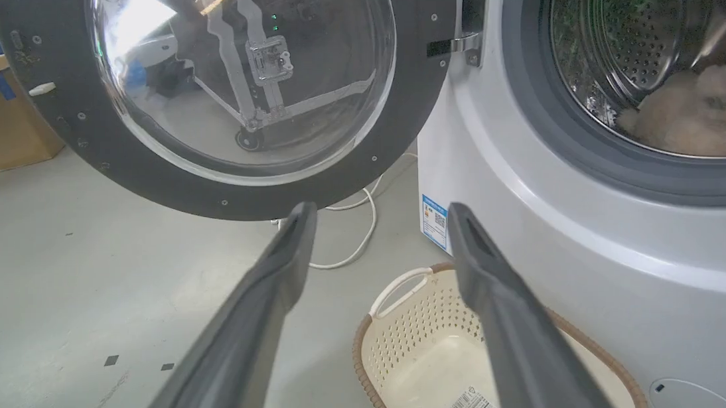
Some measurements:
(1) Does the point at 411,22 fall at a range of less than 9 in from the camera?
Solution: No.
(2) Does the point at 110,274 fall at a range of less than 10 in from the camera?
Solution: No.
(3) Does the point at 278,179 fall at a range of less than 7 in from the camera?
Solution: No.
